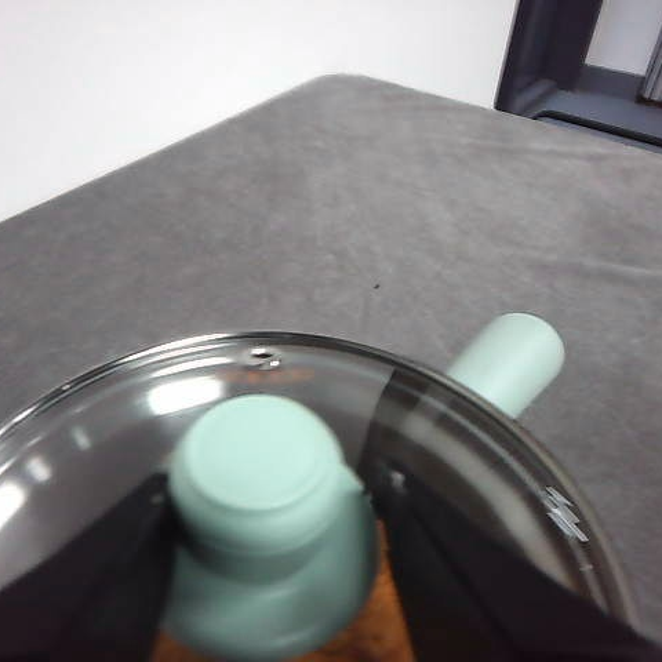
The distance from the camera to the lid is 6.6 inches.
